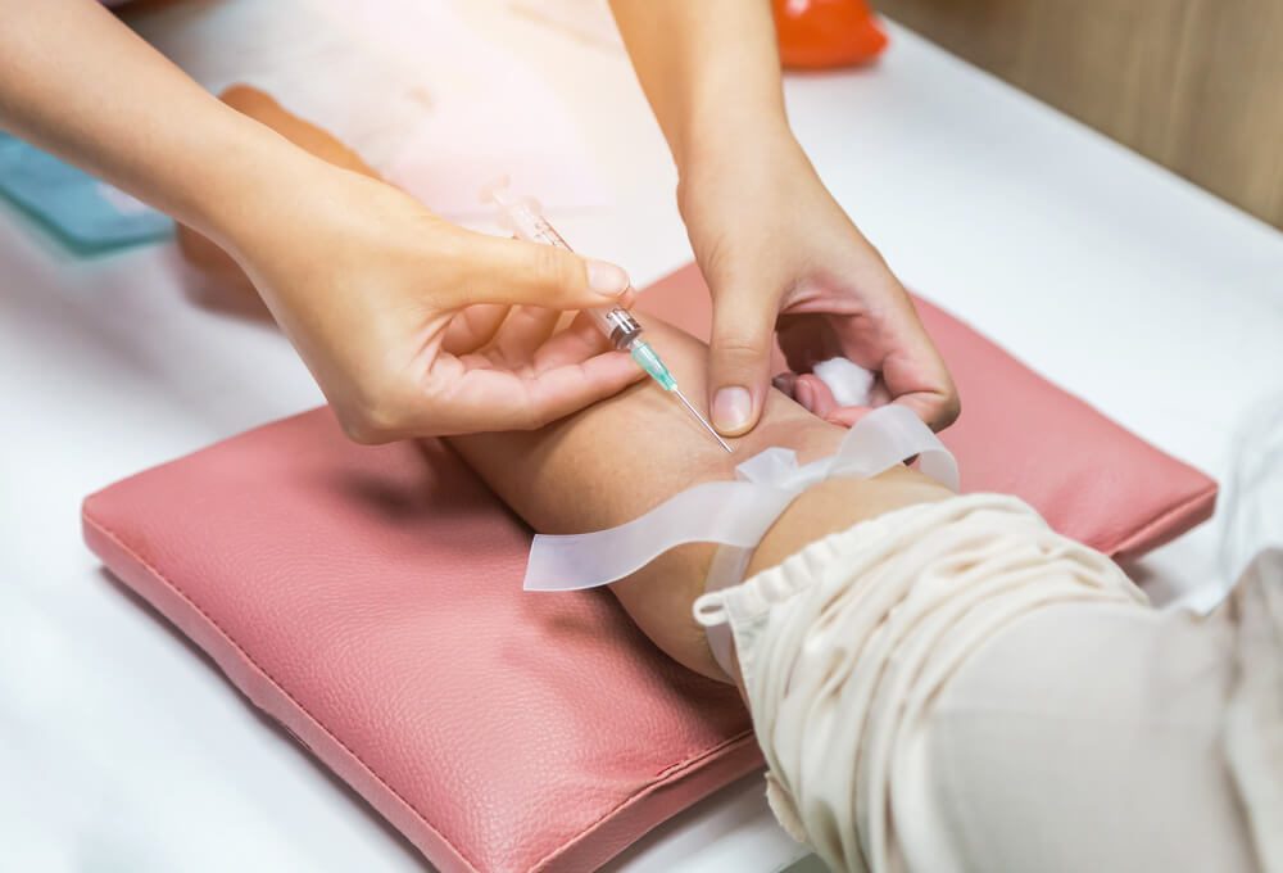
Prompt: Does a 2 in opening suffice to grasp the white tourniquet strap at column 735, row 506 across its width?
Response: yes

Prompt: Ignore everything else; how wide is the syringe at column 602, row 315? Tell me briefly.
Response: Maybe 0.5 in.

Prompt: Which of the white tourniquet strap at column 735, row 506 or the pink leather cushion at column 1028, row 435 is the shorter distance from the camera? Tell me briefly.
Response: The white tourniquet strap is closer.

